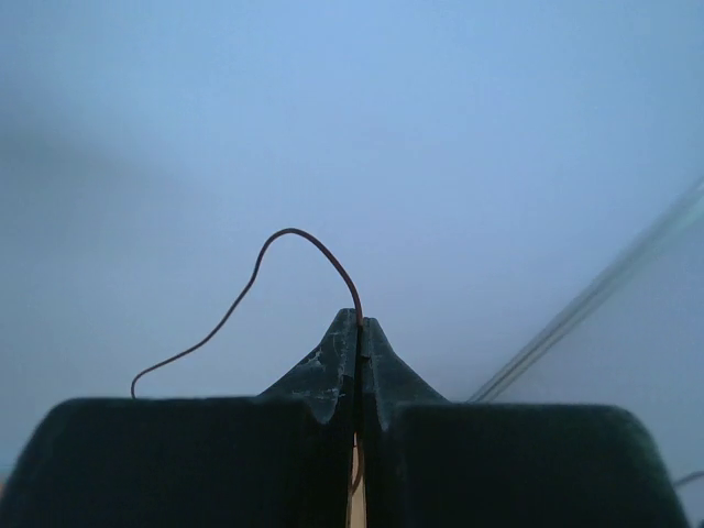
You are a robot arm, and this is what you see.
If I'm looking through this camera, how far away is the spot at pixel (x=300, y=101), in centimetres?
37.7 cm.
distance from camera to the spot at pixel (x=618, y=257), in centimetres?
92.6 cm.
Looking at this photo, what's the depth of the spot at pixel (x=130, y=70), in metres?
0.303 m.
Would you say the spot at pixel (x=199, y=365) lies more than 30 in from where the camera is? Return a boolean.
False
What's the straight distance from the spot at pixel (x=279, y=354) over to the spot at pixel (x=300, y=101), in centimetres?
36.4 cm.
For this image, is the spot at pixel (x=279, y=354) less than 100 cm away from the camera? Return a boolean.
True
